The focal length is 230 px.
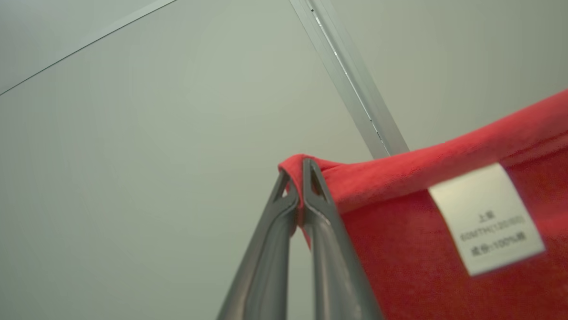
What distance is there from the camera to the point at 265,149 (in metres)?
0.47

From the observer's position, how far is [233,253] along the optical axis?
1.533 ft

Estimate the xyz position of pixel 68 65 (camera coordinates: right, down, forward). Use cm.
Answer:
(-46.0, -20.2, 48.2)

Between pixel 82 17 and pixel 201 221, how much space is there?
50.7 cm

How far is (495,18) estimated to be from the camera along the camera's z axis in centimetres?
42.1

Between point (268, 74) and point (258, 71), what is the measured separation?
20mm

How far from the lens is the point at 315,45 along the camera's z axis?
455 millimetres

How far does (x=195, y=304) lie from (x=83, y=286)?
243mm

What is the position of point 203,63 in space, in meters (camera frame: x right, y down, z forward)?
(-0.163, -0.197, 0.468)

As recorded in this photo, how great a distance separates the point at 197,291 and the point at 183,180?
0.23 m

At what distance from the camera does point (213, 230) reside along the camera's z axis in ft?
1.54

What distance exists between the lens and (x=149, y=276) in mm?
473

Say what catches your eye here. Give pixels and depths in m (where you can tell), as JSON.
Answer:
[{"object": "white label", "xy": [485, 219]}, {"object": "metal wall post", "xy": [350, 80], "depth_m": 0.454}, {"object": "garment", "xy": [416, 257]}]

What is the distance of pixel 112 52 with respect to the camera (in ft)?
1.57

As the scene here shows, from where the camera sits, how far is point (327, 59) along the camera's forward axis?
45.5cm
